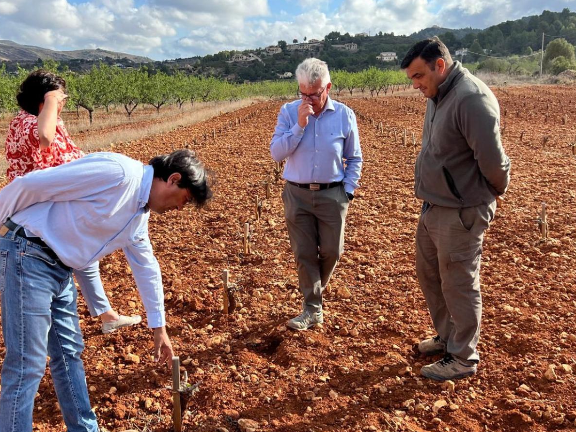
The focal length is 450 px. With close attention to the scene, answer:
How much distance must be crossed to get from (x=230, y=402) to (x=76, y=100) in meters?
27.7

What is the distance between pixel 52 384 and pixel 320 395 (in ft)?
5.30

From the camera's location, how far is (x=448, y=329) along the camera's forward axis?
2.78 m

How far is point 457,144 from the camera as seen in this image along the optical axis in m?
2.31

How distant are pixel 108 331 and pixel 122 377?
23.1 inches

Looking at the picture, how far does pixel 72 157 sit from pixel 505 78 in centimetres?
4822

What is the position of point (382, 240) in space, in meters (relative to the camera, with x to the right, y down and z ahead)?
(1.06, 0.28, 5.07)

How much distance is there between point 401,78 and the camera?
170 feet

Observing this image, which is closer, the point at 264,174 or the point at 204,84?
the point at 264,174

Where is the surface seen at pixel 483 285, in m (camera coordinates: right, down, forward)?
(1.66, 0.59, 3.88)

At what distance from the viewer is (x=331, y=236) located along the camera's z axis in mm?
3014

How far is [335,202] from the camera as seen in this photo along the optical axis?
9.68 feet

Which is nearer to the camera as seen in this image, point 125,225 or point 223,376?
point 125,225

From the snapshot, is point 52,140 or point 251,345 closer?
point 52,140

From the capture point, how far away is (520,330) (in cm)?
313

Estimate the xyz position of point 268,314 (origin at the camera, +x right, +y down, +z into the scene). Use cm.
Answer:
(-16, 77, 347)

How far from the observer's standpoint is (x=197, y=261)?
181 inches

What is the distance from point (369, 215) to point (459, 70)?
12.2ft

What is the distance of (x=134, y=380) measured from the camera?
2.66m

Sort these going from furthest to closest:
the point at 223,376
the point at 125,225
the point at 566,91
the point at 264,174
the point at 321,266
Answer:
the point at 566,91 → the point at 264,174 → the point at 321,266 → the point at 223,376 → the point at 125,225

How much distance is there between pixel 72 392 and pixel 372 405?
1536 mm

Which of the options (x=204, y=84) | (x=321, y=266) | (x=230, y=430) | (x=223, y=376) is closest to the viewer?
(x=230, y=430)

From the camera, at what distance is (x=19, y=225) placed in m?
1.61
